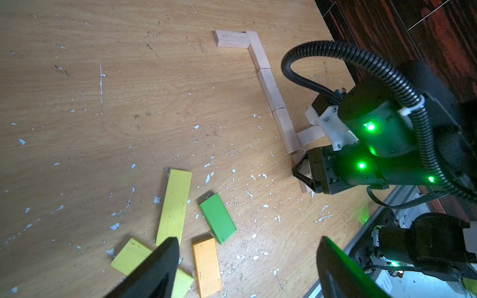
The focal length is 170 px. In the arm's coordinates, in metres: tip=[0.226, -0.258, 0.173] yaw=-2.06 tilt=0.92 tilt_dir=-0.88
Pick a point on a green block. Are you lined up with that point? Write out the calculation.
Green block: at (212, 208)
Spot straight below the gripper: (190, 229)
Offset right in the picture ≈ 0.025 m
Offset up in the picture ≈ 0.026 m
Picture right, in the arm's axes = (cos(yaw), sin(yaw)) = (cos(-2.06), sin(-2.06)) = (-0.470, -0.883)
Picture up, in the arm's axes = (-sin(yaw), cos(yaw)) = (0.883, -0.470)
Move = offset right × picture right + offset up × picture up = 0.025 × (-0.470, -0.883) + 0.026 × (0.883, -0.470) = (0.011, -0.034) m
New position = tip + move = (0.226, -0.258) + (0.011, -0.034) = (0.237, -0.292) m
Length of the move = √(0.011² + (-0.034)²) = 0.036 m
Lined up (within 0.02 m)? 0.036 ≥ 0.02, so no
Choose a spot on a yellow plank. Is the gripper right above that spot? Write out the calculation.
Yellow plank: at (171, 224)
Spot straight below the gripper: (190, 229)
Offset right in the picture ≈ -0.027 m
Offset up in the picture ≈ 0.007 m
Picture right, in the arm's axes = (cos(yaw), sin(yaw)) = (cos(-2.06), sin(-2.06)) = (-0.470, -0.883)
Picture up, in the arm's axes = (-sin(yaw), cos(yaw)) = (0.883, -0.470)
Move = offset right × picture right + offset up × picture up = -0.027 × (-0.470, -0.883) + 0.007 × (0.883, -0.470) = (0.019, 0.021) m
New position = tip + move = (0.226, -0.258) + (0.019, 0.021) = (0.245, -0.237) m
Length of the move = √(0.019² + 0.021²) = 0.028 m
Lined up (within 0.02 m)? 0.028 ≥ 0.02, so no
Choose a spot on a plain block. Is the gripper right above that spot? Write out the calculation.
Plain block: at (265, 76)
Spot straight below the gripper: (190, 229)
Offset right in the picture ≈ 0.122 m
Offset up in the picture ≈ 0.281 m
Picture right, in the arm's axes = (cos(yaw), sin(yaw)) = (cos(-2.06), sin(-2.06)) = (-0.470, -0.883)
Picture up, in the arm's axes = (-sin(yaw), cos(yaw)) = (0.883, -0.470)
Move = offset right × picture right + offset up × picture up = 0.122 × (-0.470, -0.883) + 0.281 × (0.883, -0.470) = (0.191, -0.240) m
New position = tip + move = (0.226, -0.258) + (0.191, -0.240) = (0.417, -0.498) m
Length of the move = √(0.191² + (-0.240)²) = 0.307 m
Lined up (within 0.02 m)? 0.307 ≥ 0.02, so no
